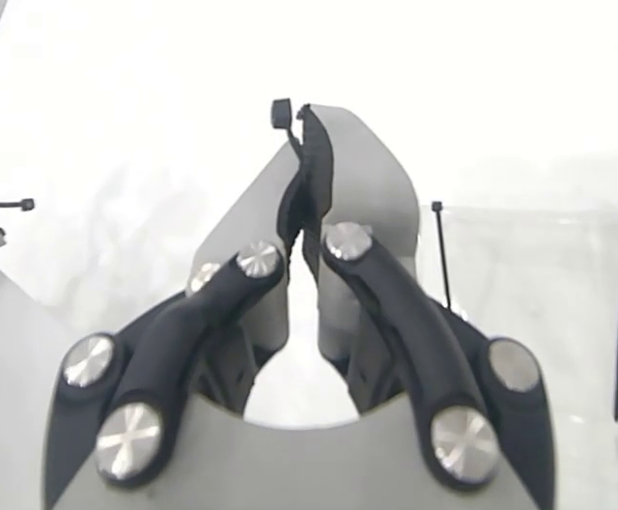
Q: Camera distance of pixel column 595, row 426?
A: I'd estimate 21.3cm.
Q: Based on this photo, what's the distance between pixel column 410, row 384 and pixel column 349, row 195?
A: I get 4.0cm.
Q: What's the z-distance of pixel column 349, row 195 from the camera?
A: Roughly 9.6cm from the viewpoint.
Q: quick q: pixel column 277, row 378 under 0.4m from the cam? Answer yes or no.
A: yes
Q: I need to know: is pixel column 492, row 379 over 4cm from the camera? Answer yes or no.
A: yes
